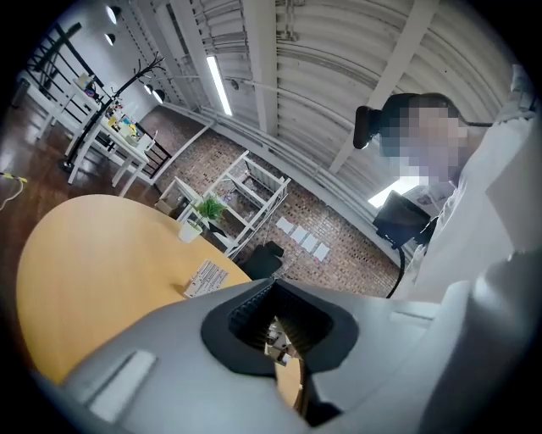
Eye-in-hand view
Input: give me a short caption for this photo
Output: gripper's view of a brick-walled workspace
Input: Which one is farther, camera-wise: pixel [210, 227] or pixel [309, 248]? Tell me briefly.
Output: It's pixel [309, 248].
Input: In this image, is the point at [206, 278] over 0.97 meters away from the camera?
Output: Nope.
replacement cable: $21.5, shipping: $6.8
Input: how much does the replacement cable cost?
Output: $21.5
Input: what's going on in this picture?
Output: a tilted fisheye view from a grey gripper shows a round wooden table, a person wearing headgear with a blurred face, and a room with brick walls and a white beamed ceiling.
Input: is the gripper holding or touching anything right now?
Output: nothing that i can clearly see
